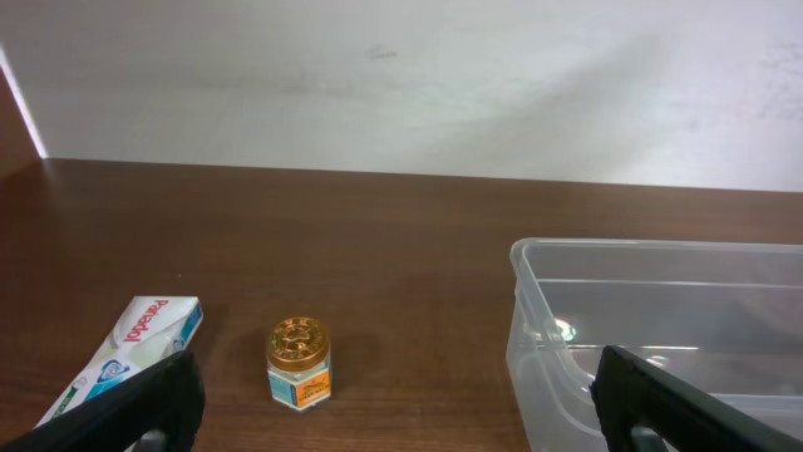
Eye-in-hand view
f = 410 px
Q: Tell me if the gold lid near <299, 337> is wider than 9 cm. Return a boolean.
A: false
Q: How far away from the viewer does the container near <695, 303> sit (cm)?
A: 30.8 cm
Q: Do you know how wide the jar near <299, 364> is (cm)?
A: 3.8 cm
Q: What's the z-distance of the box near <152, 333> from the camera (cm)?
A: 28.2 cm
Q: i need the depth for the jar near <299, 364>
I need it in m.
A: 0.250 m
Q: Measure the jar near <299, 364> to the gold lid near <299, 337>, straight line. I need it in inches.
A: 0.7 in
